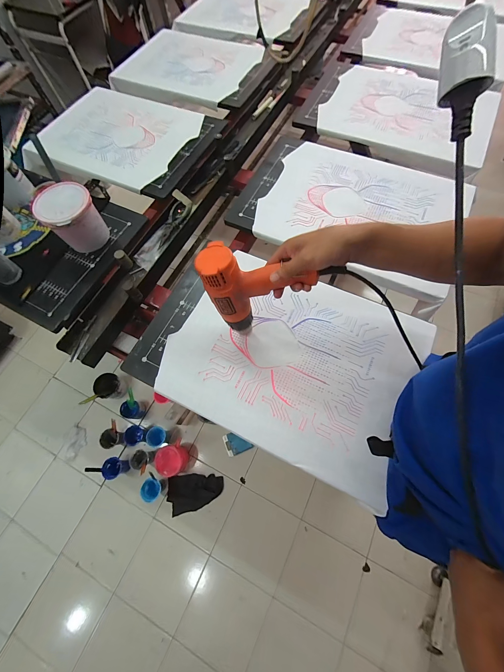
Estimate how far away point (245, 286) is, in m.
0.40
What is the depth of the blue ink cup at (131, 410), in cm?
130.8
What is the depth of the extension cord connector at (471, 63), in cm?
23.7
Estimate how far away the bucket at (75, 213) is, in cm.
63.4
